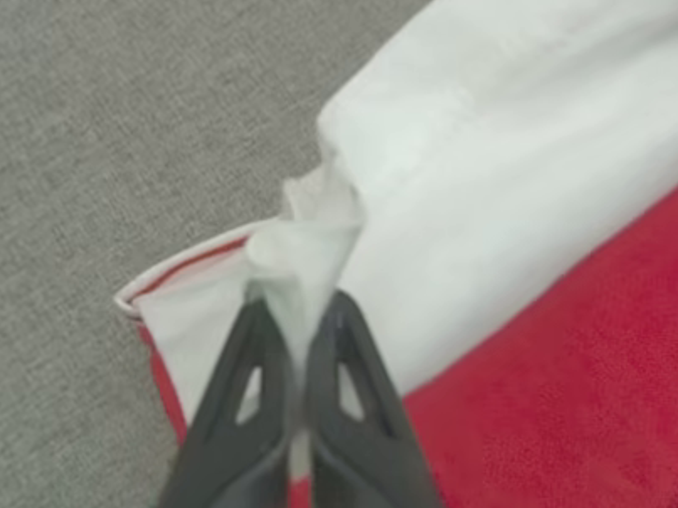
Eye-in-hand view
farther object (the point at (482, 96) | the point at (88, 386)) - The point at (88, 386)
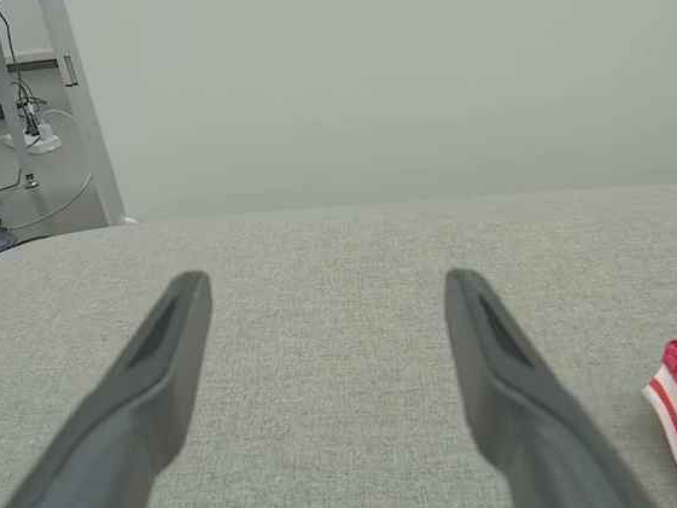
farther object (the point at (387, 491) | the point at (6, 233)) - The point at (6, 233)
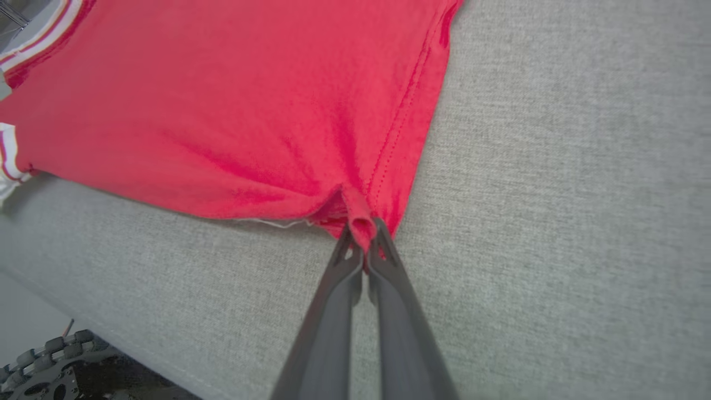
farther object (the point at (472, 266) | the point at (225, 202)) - The point at (225, 202)
